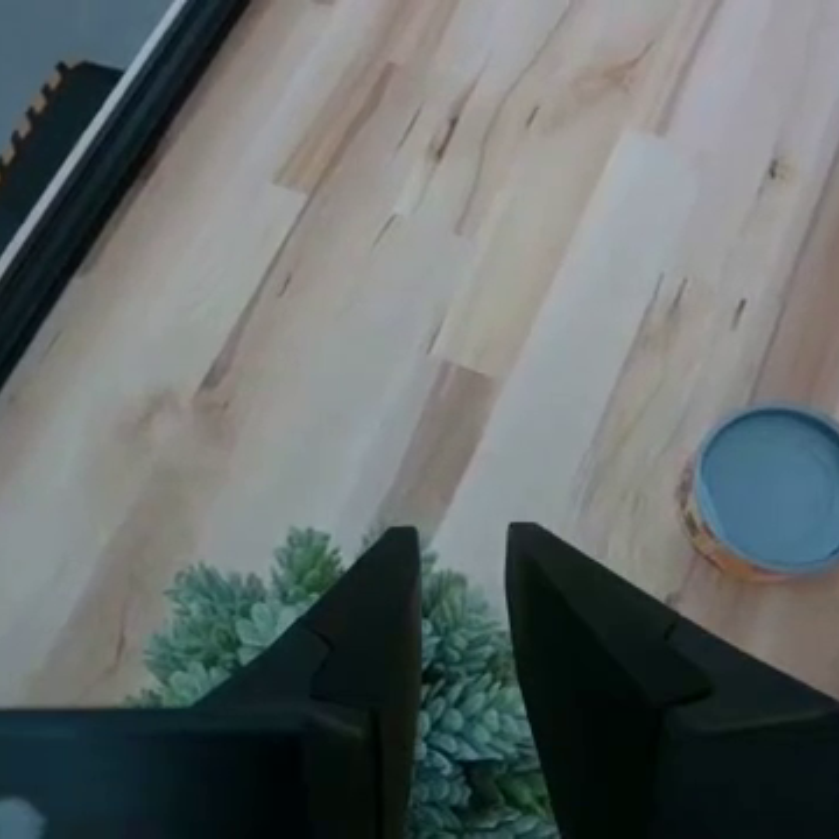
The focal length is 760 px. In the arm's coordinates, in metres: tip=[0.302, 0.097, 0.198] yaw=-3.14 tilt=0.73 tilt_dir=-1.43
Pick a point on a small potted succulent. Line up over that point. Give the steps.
Small potted succulent: pixel (469, 702)
Going straight down, the gripper lands at: (475, 635)
Gap right in the image ≈ -0.002 m
Gap up in the image ≈ -0.017 m
Image right, in the arm's axes = (cos(yaw), sin(yaw)) = (cos(-3.14), sin(-3.14)) = (-1.000, -0.002)
Image up, in the arm's axes = (-sin(yaw), cos(yaw)) = (0.002, -1.000)
Move = gap right × image right + gap up × image up = -0.002 × (-1.000, -0.002) + (-0.017) × (0.002, -1.000) = (0.002, 0.017) m
Target = tip + move = (0.302, 0.097) + (0.002, 0.017) = (0.304, 0.114) m
Distance to move = √(0.002² + 0.017²) = 0.017 m
Lined up before the move (within 0.02 m)? 0.017 < 0.02, so yes
